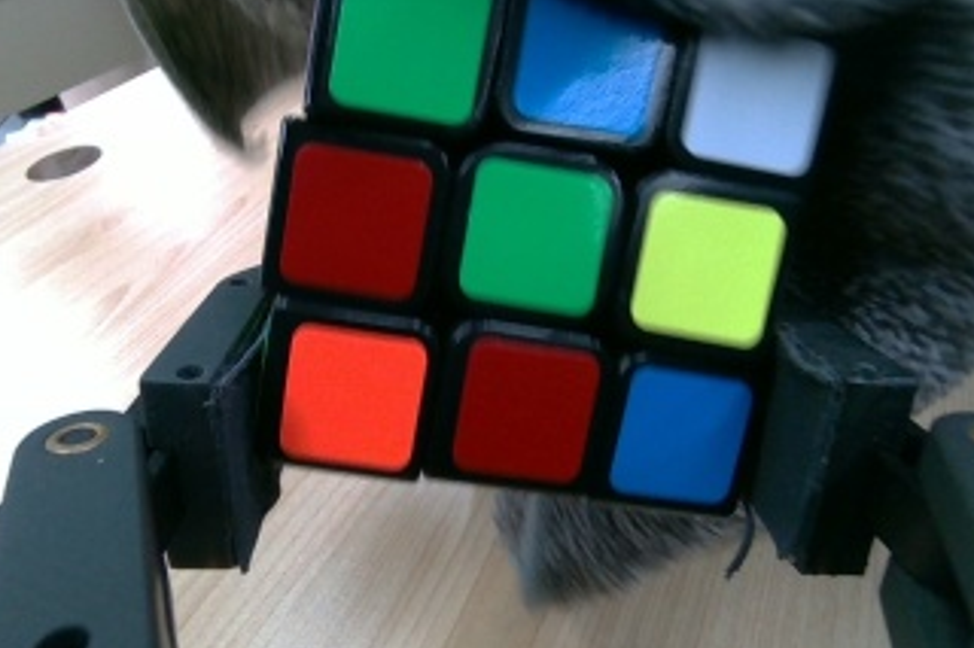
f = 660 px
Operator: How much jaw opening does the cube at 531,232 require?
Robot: 1.6 cm
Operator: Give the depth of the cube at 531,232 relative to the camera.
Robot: 7.7 cm
